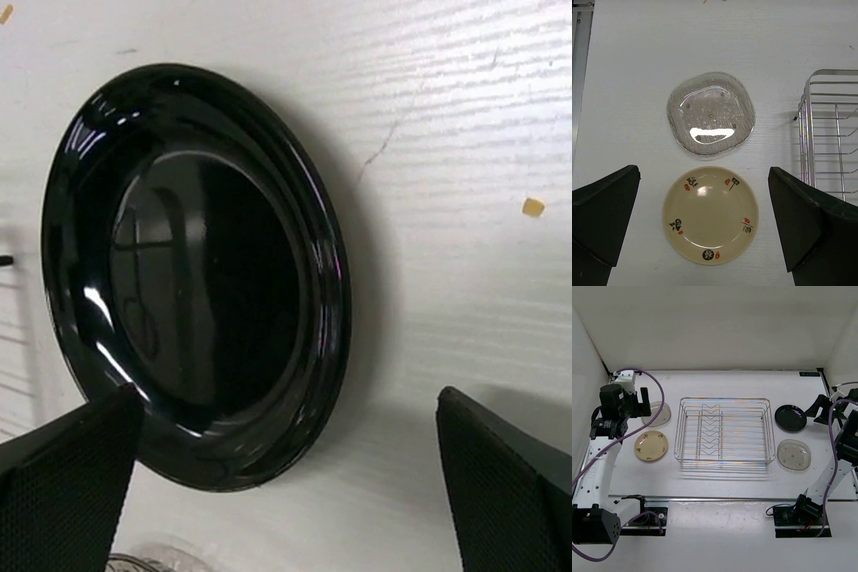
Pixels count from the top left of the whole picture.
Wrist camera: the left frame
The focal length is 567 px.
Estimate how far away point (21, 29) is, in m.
0.244
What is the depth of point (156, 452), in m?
0.225
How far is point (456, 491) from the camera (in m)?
0.125
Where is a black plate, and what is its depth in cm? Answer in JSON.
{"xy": [197, 275], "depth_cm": 20.6}
